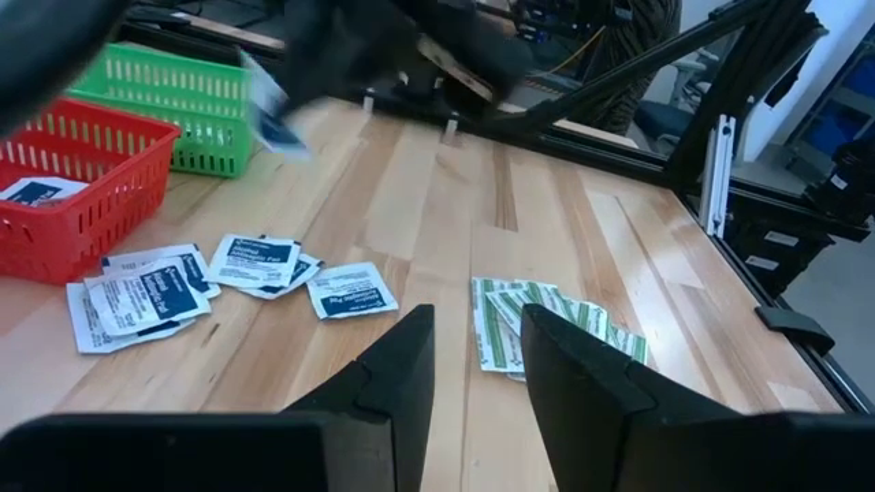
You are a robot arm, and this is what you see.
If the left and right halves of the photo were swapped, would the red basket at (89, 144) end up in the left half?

no

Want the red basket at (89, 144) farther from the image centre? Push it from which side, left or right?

right

